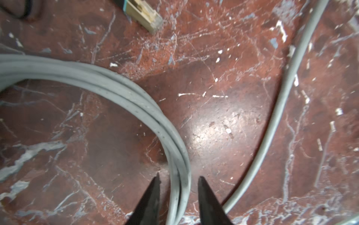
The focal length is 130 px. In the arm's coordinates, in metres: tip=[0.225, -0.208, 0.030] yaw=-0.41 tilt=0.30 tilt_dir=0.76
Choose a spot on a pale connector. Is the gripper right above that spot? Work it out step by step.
Pale connector: pixel (144, 16)
Spot straight below the gripper: (175, 173)
Error right in the picture ≈ -0.019 m
Error up in the picture ≈ 0.109 m
Picture right, in the arm's axes = (cos(yaw), sin(yaw)) = (cos(-0.41), sin(-0.41)) = (0.917, -0.399)
Picture up, in the arm's axes = (-sin(yaw), cos(yaw)) = (0.399, 0.917)
Move = error right × picture right + error up × picture up = -0.019 × (0.917, -0.399) + 0.109 × (0.399, 0.917) = (0.026, 0.108) m
New position = tip + move = (0.225, -0.208) + (0.026, 0.108) = (0.251, -0.100) m
Distance to move = √(0.026² + 0.108²) = 0.111 m
Lined up (within 0.02 m)? 0.111 ≥ 0.02, so no
